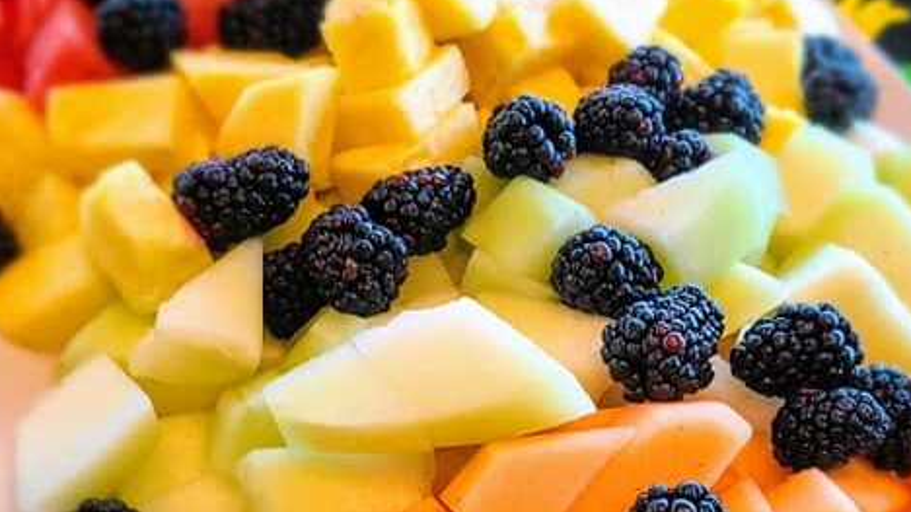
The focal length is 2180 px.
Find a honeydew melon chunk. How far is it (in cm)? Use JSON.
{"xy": [327, 495], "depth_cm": 39.1}
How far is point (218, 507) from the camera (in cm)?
40.4
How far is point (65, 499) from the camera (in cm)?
40.8
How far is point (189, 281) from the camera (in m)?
0.421
